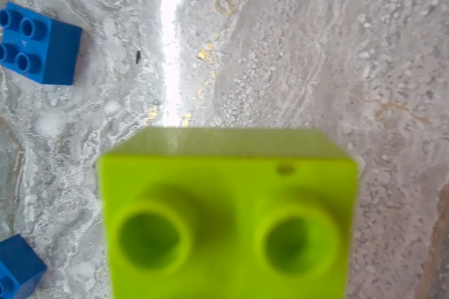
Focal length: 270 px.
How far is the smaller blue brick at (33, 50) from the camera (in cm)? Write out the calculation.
Physical size ≈ 3.0 cm
Edges: (25, 76), (46, 16)
Size in the image = √((46 - 25)² + (76 - 16)²) = 64 px
Depth = focal length · physical size / size in the image = 270 · 3.0 / 64 = 12.7 cm
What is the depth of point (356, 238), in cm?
12.4
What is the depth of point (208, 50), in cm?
13.2
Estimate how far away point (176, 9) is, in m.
0.13
